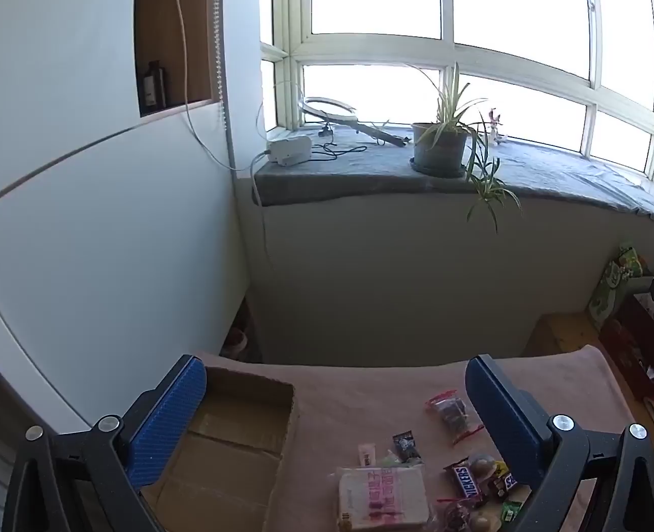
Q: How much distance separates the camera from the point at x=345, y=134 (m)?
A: 1.178 m.
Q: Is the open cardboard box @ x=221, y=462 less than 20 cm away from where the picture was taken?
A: No.
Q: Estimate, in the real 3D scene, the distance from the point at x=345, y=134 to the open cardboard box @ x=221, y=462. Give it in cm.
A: 117.5 cm.
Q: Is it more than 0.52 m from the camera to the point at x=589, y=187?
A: Yes.
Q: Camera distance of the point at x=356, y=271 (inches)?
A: 32.3 in.
